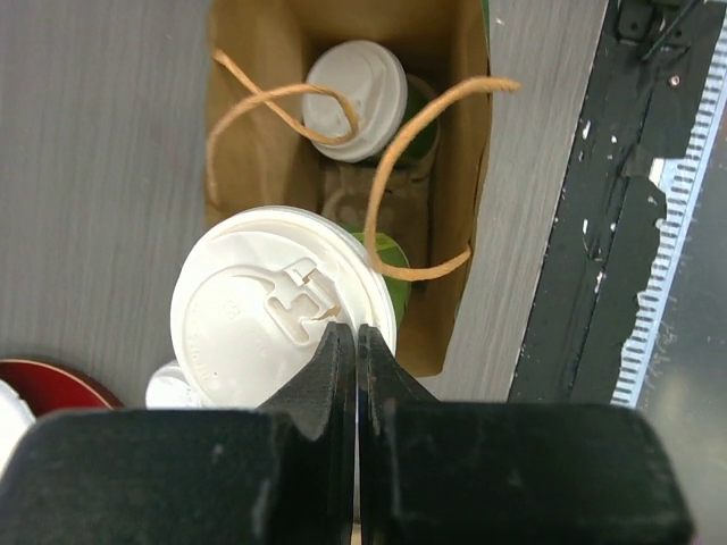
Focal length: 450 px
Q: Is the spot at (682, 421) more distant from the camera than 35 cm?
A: Yes
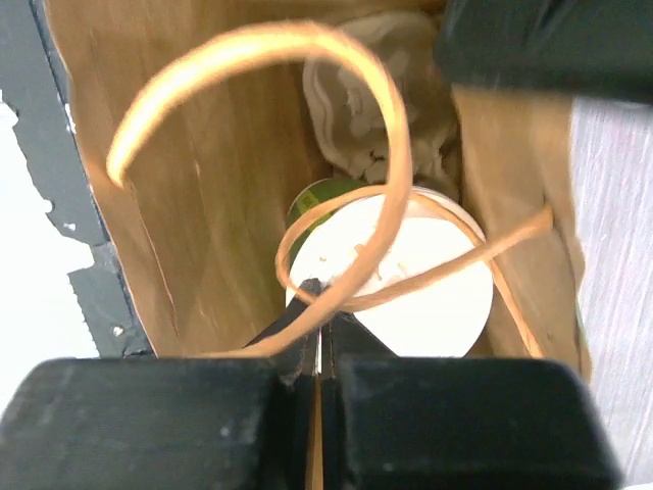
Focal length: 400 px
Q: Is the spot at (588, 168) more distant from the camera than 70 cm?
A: No
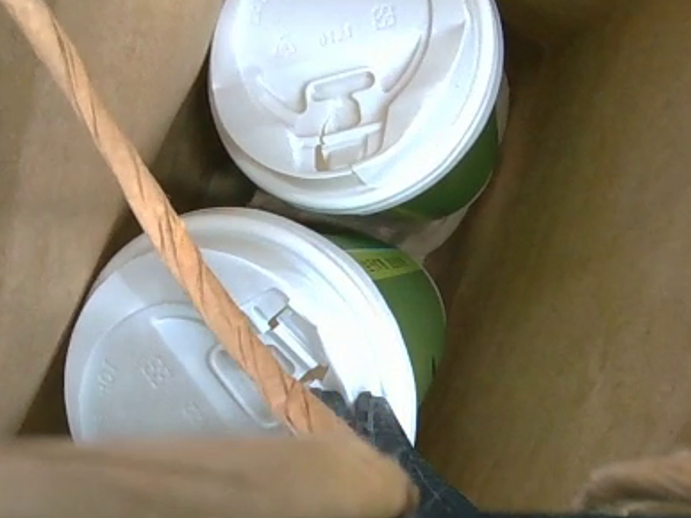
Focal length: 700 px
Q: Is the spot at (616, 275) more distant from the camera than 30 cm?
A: No
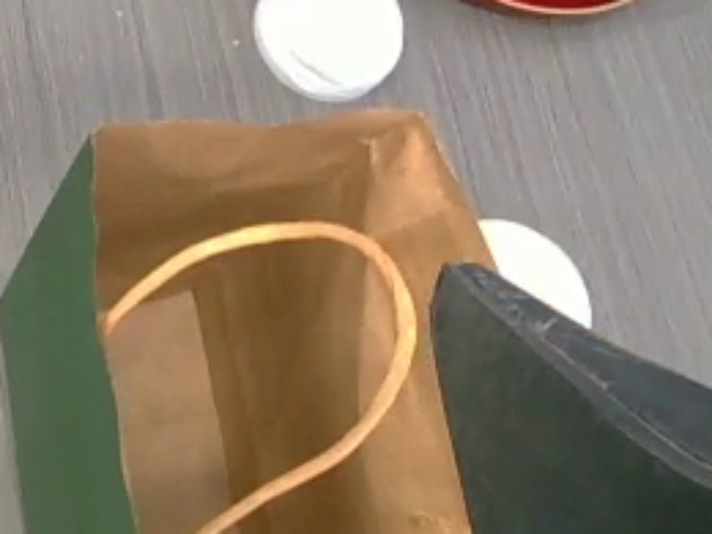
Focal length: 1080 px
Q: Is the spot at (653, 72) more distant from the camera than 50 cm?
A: Yes
